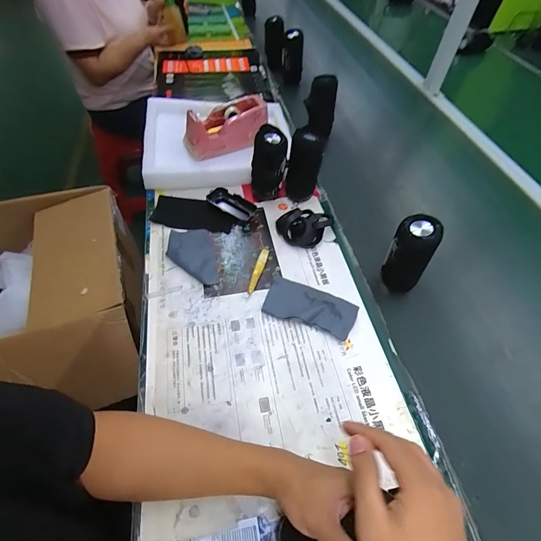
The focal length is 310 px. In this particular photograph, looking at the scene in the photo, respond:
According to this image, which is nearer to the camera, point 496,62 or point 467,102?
point 496,62

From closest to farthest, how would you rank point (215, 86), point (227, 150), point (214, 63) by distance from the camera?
point (227, 150) < point (215, 86) < point (214, 63)

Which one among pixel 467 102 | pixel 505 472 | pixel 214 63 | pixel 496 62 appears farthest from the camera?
pixel 467 102

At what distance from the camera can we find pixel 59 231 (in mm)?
781

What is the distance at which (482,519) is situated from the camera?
0.388 metres

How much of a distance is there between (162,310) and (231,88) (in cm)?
83.8

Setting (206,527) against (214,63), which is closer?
(206,527)

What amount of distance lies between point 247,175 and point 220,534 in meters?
0.621

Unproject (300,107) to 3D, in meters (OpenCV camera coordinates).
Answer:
(0.107, -0.580, 1.111)

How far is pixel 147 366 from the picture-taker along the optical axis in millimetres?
482

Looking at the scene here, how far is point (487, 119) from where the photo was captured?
5.172 feet

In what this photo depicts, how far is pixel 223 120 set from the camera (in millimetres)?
735

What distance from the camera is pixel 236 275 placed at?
58.4cm

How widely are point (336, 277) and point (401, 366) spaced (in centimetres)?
18.6

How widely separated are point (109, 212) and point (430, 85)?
43.28 inches

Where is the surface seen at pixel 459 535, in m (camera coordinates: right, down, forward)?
(0.139, 0.194, 0.229)

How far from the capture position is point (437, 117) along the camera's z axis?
3.876 feet

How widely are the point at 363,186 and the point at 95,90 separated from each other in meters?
1.110

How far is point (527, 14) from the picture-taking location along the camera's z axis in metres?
1.508

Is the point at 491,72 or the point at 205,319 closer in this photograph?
the point at 205,319

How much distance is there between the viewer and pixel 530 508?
0.396m

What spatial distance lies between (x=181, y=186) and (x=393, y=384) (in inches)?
22.80

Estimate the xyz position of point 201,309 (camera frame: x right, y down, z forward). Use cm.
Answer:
(-11.8, 6.8, 53.9)
